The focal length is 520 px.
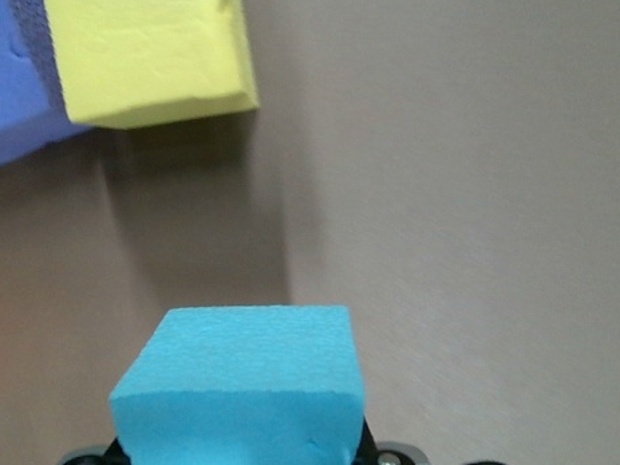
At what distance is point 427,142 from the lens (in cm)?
23.7

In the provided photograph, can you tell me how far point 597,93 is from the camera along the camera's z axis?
0.234 meters

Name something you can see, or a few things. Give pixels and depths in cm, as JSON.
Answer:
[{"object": "blocks", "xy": [243, 416], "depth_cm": 11.8}]

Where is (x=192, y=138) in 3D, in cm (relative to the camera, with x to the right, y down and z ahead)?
(-5.4, -4.3, 23.6)

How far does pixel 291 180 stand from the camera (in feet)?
0.784

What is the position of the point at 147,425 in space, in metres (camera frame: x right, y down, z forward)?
(-0.038, 0.045, 0.119)

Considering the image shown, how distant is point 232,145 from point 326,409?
0.486 feet

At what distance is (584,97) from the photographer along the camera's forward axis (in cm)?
23.5

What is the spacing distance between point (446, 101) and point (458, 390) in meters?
0.137

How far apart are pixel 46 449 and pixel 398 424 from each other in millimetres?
178

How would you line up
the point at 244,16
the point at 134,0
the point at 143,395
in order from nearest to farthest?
the point at 143,395 → the point at 134,0 → the point at 244,16

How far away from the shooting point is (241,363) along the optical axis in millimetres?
129

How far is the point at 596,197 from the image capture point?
0.791 feet

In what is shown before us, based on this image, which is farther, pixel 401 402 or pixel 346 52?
pixel 401 402

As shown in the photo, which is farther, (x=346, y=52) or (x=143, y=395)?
(x=346, y=52)

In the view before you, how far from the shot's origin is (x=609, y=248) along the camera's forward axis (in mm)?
244

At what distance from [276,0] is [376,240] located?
0.117 metres

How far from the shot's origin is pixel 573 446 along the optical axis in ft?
0.848
